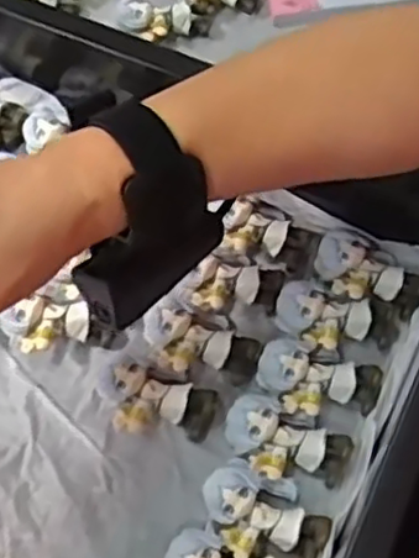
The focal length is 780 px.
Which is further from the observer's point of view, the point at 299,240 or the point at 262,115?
the point at 299,240

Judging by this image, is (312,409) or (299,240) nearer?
(312,409)

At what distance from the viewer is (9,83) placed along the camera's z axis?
48.1 cm

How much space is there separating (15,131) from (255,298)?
0.183 m

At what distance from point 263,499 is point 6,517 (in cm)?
12.4

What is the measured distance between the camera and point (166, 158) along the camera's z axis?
1.021ft

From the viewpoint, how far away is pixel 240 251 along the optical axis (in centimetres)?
43.2

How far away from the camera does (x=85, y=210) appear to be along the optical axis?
11.69 inches

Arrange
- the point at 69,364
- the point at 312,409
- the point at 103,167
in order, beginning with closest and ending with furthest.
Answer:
the point at 103,167, the point at 312,409, the point at 69,364

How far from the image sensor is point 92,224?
0.988ft

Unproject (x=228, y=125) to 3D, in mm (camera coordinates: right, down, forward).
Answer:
(8, -64, 323)

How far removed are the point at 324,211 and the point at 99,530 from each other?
0.202 metres

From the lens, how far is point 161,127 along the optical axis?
315 mm

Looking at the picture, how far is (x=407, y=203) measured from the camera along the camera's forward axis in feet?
1.388

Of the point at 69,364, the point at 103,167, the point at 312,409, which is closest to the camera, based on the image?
the point at 103,167

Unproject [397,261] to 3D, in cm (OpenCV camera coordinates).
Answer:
(10.4, -1.0, 42.8)

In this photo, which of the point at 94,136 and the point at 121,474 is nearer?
the point at 94,136

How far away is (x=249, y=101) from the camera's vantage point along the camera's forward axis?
1.071ft

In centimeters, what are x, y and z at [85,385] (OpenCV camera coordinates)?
(-6.4, 5.6, 42.2)

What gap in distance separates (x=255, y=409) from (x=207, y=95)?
0.153 meters

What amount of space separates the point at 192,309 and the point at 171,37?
196 mm

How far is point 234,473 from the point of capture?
36.8 centimetres

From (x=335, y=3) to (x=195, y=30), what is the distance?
3.64 inches
